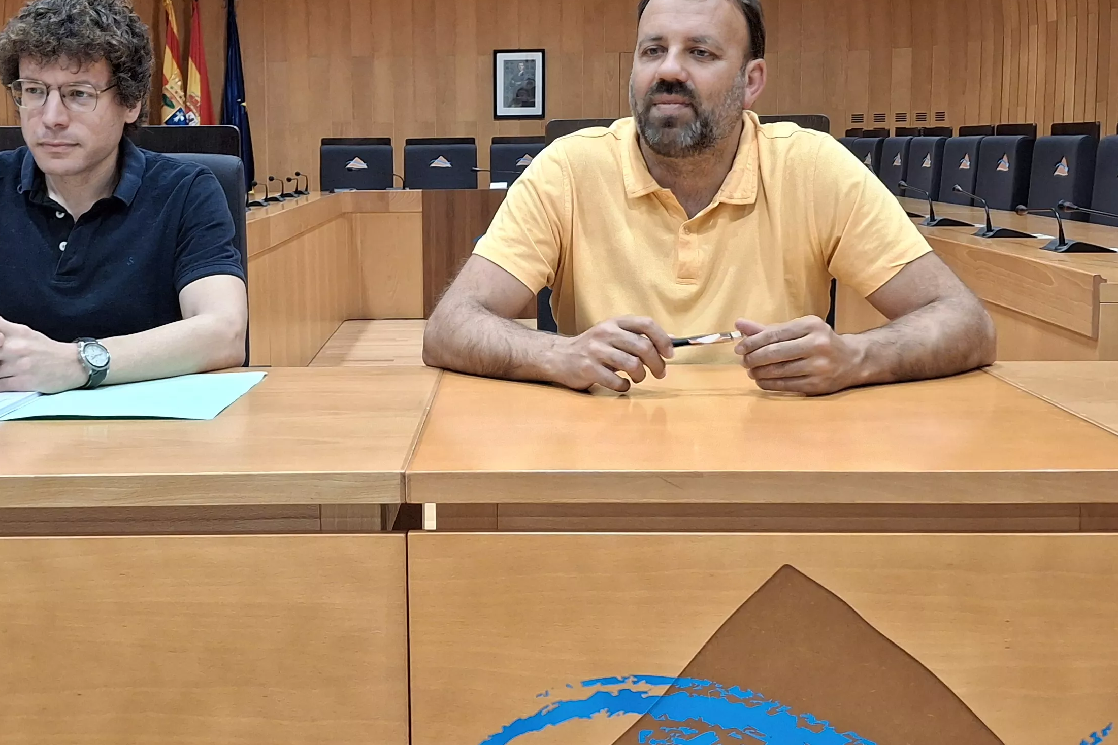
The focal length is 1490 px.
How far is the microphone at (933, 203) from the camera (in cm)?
512.3
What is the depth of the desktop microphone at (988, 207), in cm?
449.8
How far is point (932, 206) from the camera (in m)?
5.063
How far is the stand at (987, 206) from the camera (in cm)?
449.8
